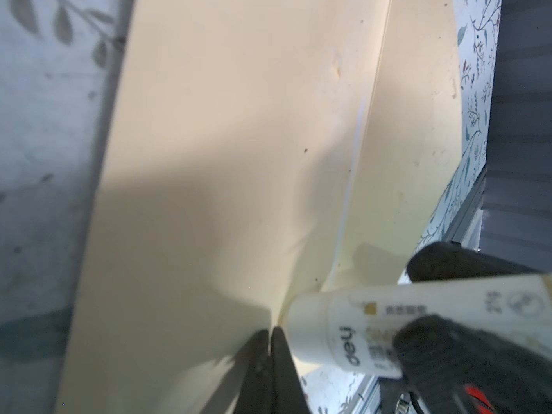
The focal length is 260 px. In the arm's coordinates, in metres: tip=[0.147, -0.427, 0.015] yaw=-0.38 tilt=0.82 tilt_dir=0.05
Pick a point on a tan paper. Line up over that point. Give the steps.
Tan paper: pixel (253, 54)
Where the gripper would land: (263, 343)
Gap right in the picture ≈ -0.008 m
Gap up in the picture ≈ 0.088 m
Picture right, in the arm's axes = (cos(yaw), sin(yaw)) = (cos(-0.38), sin(-0.38)) = (0.929, -0.371)
Picture up, in the arm's axes = (-sin(yaw), cos(yaw)) = (0.371, 0.929)
Move = gap right × picture right + gap up × picture up = -0.008 × (0.929, -0.371) + 0.088 × (0.371, 0.929) = (0.025, 0.085) m
Goal = tip + move = (0.147, -0.427) + (0.025, 0.085) = (0.172, -0.342) m
Distance to move = √(0.025² + 0.085²) = 0.089 m
Already lined up (within 0.02 m)? 0.089 ≥ 0.02, so no
